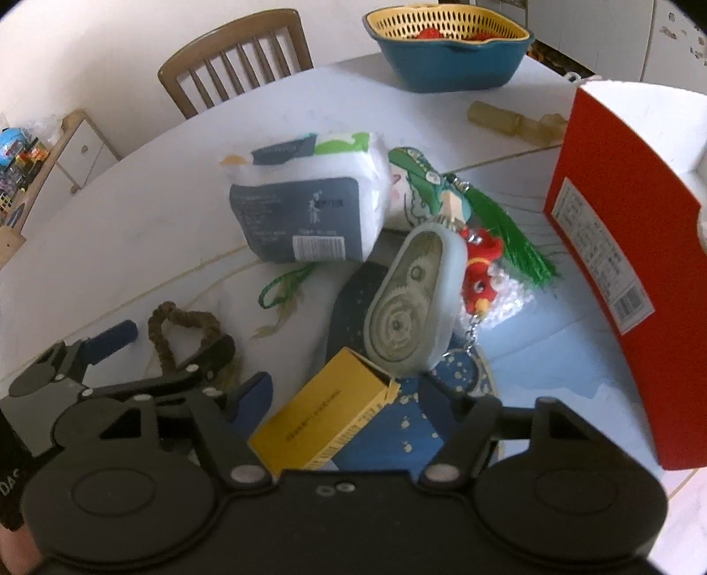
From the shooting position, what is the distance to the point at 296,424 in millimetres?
150

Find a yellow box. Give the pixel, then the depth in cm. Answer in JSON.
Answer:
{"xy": [327, 412], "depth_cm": 15.0}

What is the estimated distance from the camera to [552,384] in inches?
6.28

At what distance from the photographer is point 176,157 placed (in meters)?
0.350

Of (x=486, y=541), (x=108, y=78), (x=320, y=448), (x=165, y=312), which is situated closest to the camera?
(x=486, y=541)

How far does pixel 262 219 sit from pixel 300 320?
6.9cm

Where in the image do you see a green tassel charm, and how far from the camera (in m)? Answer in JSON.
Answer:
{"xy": [499, 221], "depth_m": 0.181}

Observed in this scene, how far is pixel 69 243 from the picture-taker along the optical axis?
345mm

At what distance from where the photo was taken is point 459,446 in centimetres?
6.7

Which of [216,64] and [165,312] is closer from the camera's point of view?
[165,312]

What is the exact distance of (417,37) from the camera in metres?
0.290

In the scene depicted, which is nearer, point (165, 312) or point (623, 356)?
point (623, 356)

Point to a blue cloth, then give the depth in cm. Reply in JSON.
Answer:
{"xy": [398, 425], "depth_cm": 17.0}

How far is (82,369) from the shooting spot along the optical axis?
167mm

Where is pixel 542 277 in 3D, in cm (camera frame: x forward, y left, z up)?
(17.8, -12.2, 1.6)

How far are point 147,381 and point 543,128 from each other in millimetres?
360

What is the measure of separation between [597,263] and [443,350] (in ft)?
0.395

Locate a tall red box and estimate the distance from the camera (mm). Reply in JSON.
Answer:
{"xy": [628, 266], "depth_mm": 134}

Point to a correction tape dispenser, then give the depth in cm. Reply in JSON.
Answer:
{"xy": [416, 301], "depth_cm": 16.3}

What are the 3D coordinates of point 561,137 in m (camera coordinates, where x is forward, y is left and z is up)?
(0.233, -0.204, 0.157)

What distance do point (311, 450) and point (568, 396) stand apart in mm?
146

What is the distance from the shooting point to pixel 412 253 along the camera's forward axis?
167 millimetres
